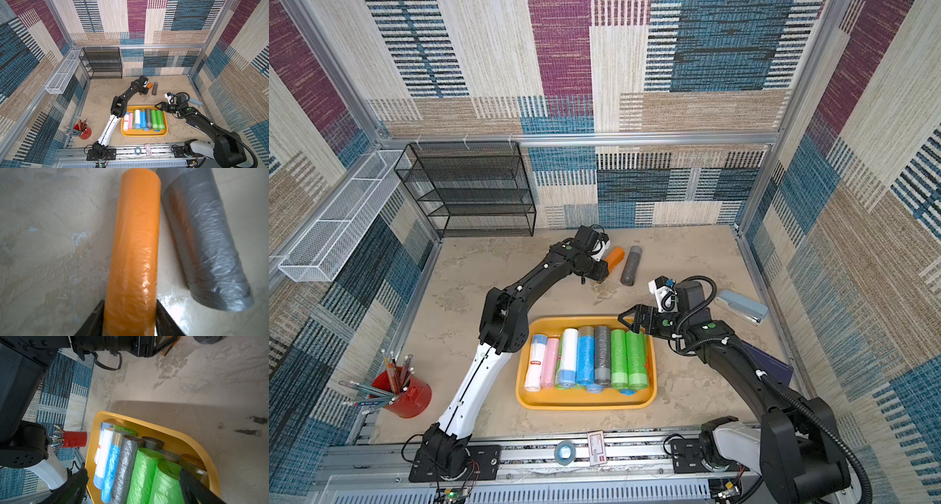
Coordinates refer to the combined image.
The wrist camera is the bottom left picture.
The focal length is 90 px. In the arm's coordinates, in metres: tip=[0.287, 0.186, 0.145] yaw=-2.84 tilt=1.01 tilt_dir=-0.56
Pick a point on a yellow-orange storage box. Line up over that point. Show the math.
Yellow-orange storage box: pixel (189, 437)
Where the gripper would land: (163, 465)
Error right in the picture ≈ 0.038 m
Error up in the picture ≈ 0.034 m
Picture right, in the arm's axes = (cos(yaw), sin(yaw)) = (cos(-2.84), sin(-2.84)) = (-0.955, -0.297)
Picture up, in the arm's axes = (-sin(yaw), cos(yaw)) = (0.297, -0.955)
Move = error right × picture right + error up × picture up = 0.038 × (-0.955, -0.297) + 0.034 × (0.297, -0.955) = (-0.026, -0.044) m
Target = tip + move = (0.287, 0.186) + (-0.026, -0.044) = (0.261, 0.142) m
Distance to move = √((-0.026)² + (-0.044)²) = 0.051 m
Lined up already (within 0.02 m)? 0.051 ≥ 0.02, so no
